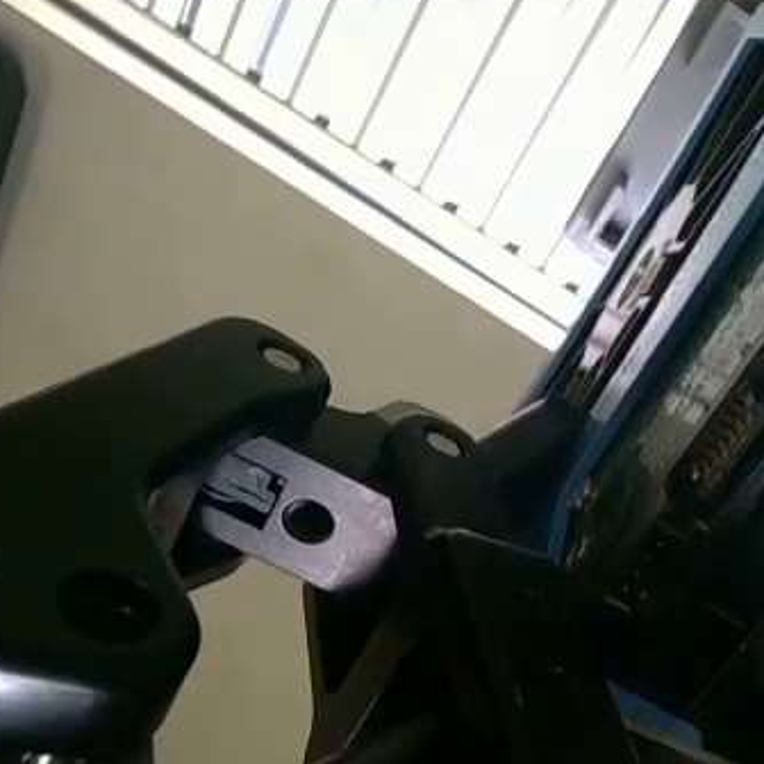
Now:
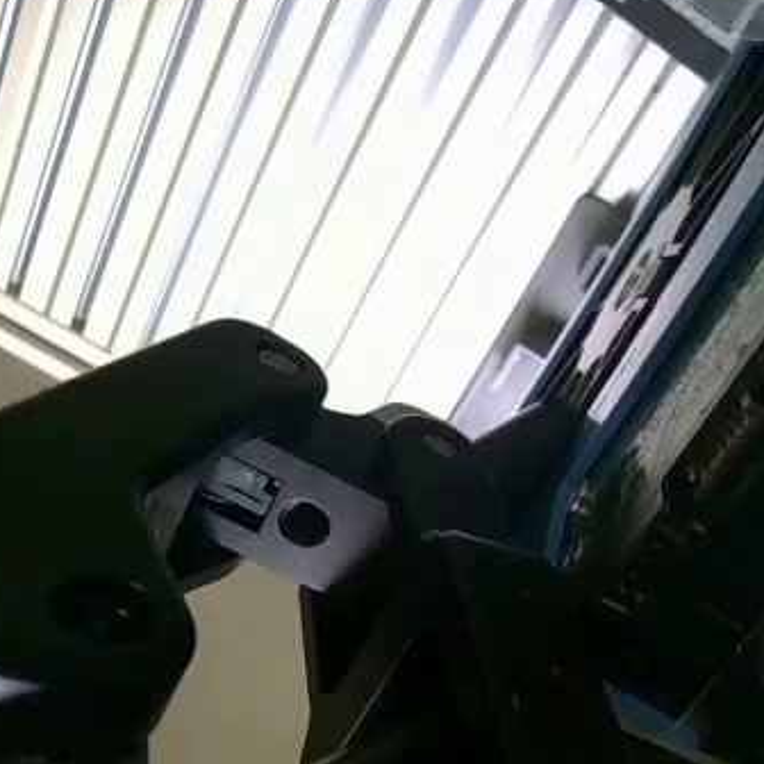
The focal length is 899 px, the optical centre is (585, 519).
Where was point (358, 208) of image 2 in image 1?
out of view
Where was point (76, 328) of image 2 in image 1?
[182, 31]
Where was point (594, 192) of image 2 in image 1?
out of view
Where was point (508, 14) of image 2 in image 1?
out of view
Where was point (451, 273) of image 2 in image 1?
out of view
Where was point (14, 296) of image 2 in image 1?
out of view
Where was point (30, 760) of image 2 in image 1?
on the gripper
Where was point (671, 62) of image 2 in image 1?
out of view
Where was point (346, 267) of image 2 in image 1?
out of view
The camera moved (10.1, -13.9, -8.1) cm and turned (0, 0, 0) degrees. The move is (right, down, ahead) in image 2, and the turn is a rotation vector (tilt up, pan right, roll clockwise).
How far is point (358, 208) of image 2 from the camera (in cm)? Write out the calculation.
In image 1: out of view, so can't triangulate
Estimated depth ≈ 49.9 cm
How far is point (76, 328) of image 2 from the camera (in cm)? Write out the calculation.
In image 1: (182, 31)
Lens distortion: small
Without the rotation = (182, 31) rotated by (0, 0, 0) degrees = (182, 31)
Disparity in y = 31 - 328 = -297 px
Pixels from centre = 31 - 519 = -488 px
Depth = (focal length × move down - pixels from centre × move ahead) / disparity = (899 × (-13.9) - (-488) × (-8.1)) / (-297) = (-12496.1 - 3952.8) / (-297) = -16448.9 / (-297) = 55.4 cm
